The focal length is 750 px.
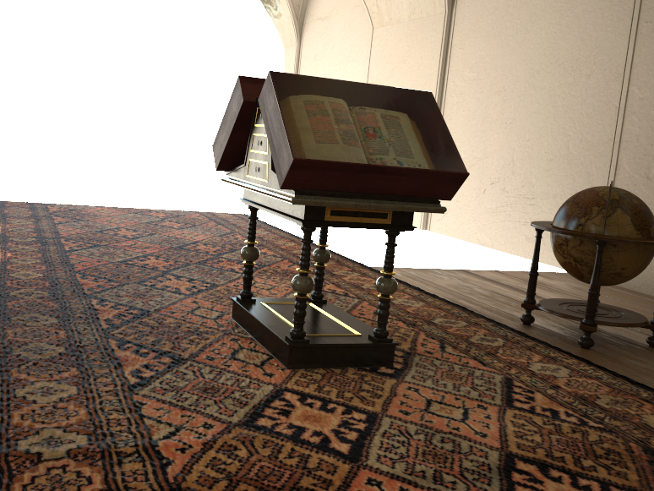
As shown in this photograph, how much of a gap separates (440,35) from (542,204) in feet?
14.6

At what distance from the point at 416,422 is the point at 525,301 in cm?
328

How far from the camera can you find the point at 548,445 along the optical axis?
414 cm

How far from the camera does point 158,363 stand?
4.80m

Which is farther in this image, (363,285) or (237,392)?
(363,285)

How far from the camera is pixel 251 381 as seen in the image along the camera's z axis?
4.65 meters

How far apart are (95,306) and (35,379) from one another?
1846 millimetres

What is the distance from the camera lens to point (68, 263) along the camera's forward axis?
7.77 m

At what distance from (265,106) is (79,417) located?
230 centimetres

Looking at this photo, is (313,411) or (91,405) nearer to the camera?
(91,405)

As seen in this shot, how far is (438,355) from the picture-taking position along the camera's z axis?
18.8ft

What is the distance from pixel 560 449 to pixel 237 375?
1.95 m

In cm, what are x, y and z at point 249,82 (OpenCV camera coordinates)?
(-58, -121, 553)

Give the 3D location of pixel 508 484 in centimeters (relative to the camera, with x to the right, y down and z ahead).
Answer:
(85, 113, 359)

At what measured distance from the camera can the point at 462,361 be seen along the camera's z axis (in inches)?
222

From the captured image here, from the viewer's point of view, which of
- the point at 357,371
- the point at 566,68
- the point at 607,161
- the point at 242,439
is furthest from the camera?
the point at 566,68

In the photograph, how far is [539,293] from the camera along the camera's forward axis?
9.02m

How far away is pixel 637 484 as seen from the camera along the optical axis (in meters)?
3.77

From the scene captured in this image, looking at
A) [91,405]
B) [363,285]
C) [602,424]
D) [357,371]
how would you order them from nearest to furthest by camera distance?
[91,405], [602,424], [357,371], [363,285]

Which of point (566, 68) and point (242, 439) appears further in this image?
point (566, 68)

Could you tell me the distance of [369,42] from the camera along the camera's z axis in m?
17.4

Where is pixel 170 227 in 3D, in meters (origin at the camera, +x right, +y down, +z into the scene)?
(-2.38, -0.27, 11.26)

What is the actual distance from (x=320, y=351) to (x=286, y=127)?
59.9 inches
